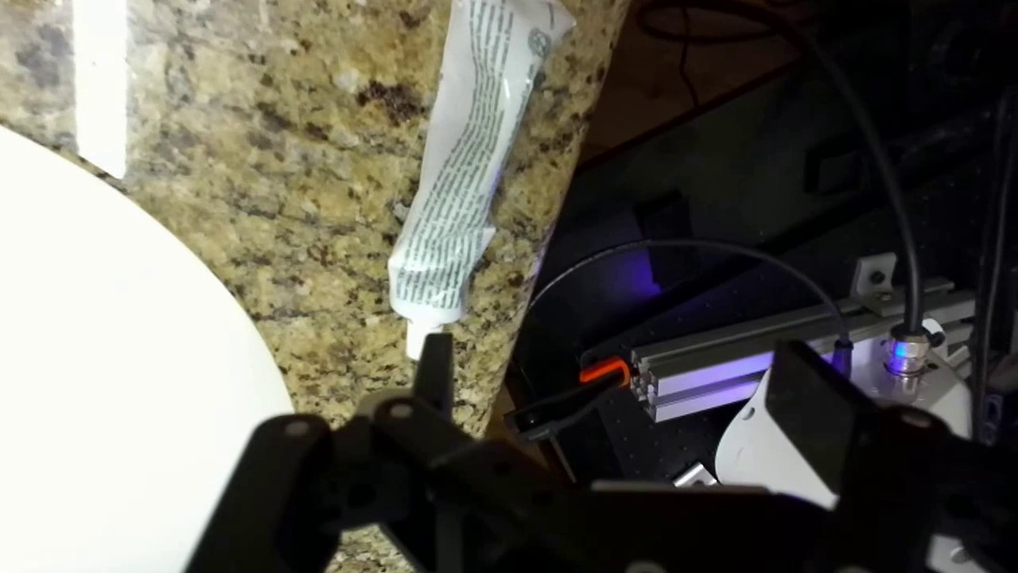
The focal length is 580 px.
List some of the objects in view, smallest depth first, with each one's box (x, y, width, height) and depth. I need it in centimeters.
white toothpaste tube: [388, 0, 187, 360], 19.9 cm
white round plate: [0, 128, 292, 445], 26.5 cm

